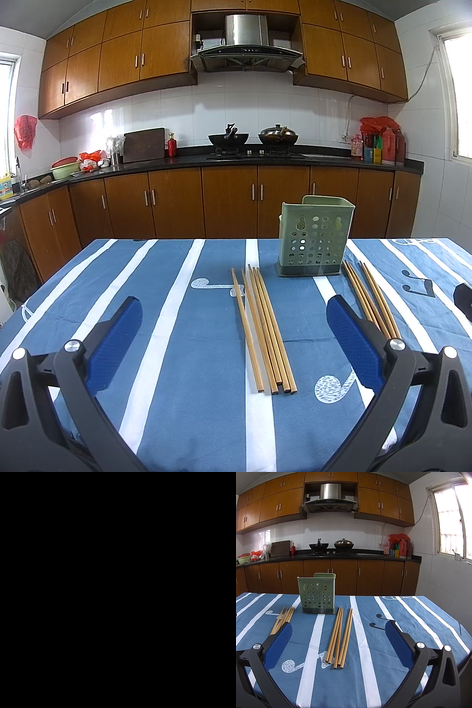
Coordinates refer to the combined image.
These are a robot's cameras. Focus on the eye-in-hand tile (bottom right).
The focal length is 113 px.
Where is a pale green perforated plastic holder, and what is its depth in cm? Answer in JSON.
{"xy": [317, 595], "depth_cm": 39.5}
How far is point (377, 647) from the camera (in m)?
0.263
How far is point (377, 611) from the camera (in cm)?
44.2
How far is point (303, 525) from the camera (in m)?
1.773
